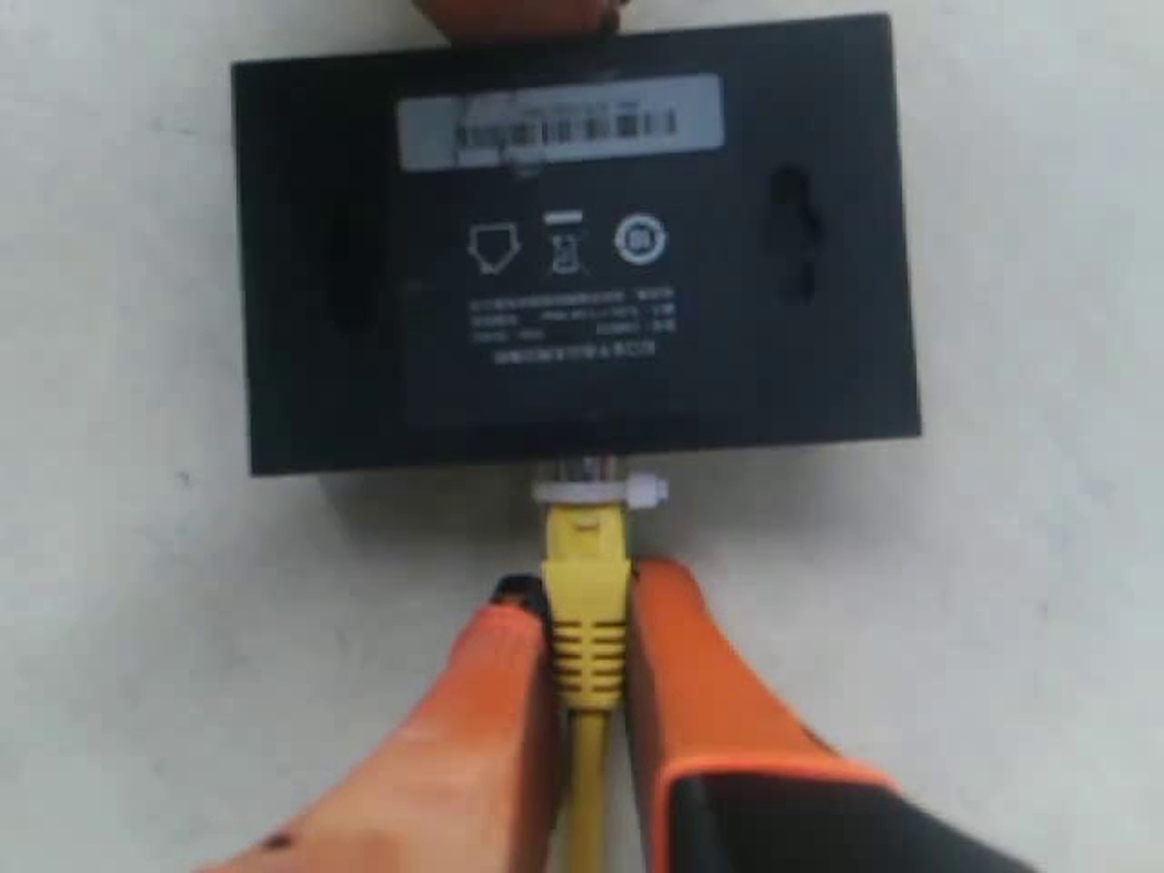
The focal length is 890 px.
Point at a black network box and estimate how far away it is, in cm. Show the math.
Pixel: (615, 244)
Endpoints: (245, 267), (902, 225)
Apparent span = sqrt((902 - 245)**2 + (267 - 225)**2) = 658 px
True span ~ 8.3 cm
Distance from the camera = focal length * true span / apparent span = 890 * 8.3 / 658 = 11.2 cm
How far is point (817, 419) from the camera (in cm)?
11.2
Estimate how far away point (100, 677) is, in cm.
13.0
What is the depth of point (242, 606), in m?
0.131
